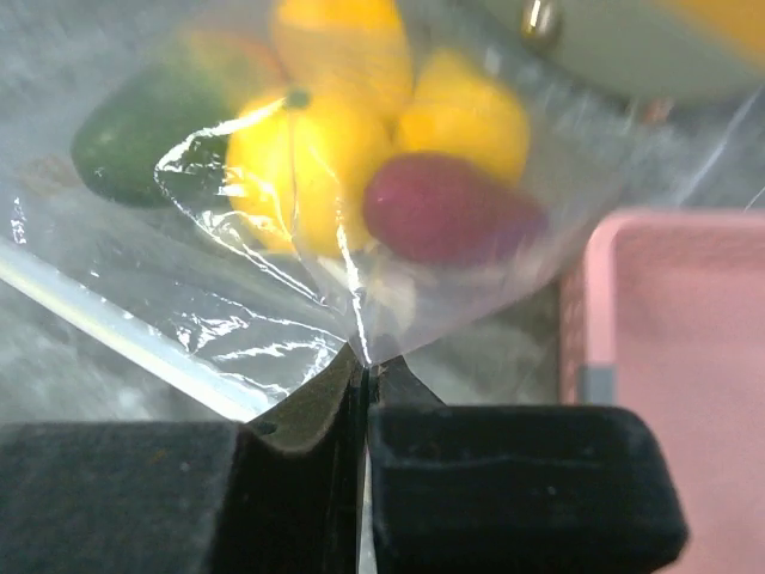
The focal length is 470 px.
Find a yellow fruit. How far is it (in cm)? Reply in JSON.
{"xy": [312, 148], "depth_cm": 21.9}
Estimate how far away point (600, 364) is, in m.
0.192
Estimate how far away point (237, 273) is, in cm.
27.5
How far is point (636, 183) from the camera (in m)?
0.291
